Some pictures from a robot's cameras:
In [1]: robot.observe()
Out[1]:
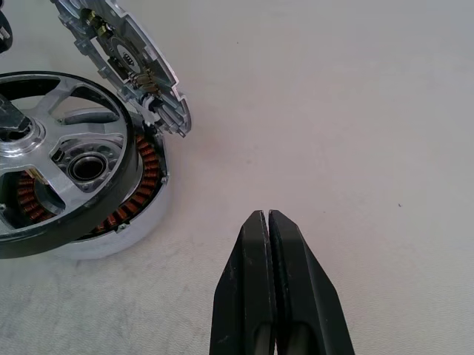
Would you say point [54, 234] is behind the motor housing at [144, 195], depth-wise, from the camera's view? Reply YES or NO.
NO
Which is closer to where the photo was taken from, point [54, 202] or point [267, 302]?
Point [267, 302]
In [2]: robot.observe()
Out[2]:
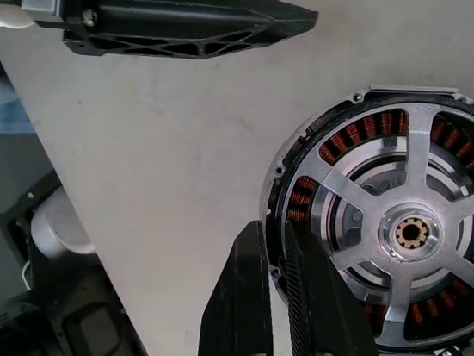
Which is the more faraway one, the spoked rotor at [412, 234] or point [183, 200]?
Point [183, 200]
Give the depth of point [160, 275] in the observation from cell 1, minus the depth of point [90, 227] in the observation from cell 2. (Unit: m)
-0.063 meters
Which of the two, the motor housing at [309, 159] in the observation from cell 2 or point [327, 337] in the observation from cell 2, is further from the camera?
The motor housing at [309, 159] in the observation from cell 2
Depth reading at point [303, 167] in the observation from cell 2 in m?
0.094 meters
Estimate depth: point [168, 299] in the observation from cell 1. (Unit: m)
0.154 meters
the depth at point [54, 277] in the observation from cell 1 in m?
0.156 meters
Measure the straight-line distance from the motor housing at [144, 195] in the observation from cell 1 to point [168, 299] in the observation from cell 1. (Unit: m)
0.057 meters
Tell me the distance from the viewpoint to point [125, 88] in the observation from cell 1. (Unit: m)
0.162 meters
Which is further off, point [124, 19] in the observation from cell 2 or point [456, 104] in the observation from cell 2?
Point [124, 19] in the observation from cell 2
